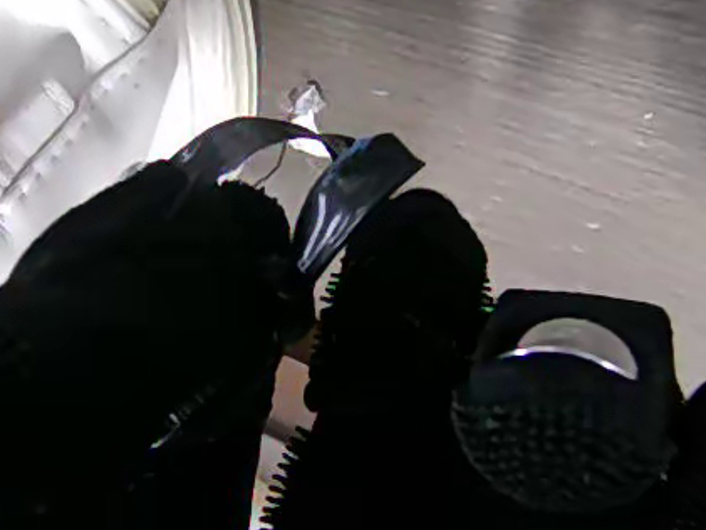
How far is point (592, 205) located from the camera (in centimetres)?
16.1

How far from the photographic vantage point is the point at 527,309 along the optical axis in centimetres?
10.0

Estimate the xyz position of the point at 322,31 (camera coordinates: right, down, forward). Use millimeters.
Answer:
(-6, -40, 159)

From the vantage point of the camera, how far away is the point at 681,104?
0.132 metres

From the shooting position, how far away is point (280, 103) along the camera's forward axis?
0.186m

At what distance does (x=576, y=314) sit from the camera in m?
0.100

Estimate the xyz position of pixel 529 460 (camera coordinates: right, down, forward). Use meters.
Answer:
(0.017, 0.019, 0.090)

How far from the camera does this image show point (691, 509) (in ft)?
0.307

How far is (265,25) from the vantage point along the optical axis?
0.546 ft

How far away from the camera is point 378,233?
0.111 m

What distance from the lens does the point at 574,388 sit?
0.295ft

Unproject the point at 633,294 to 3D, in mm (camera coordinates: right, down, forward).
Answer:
(52, 6, 177)
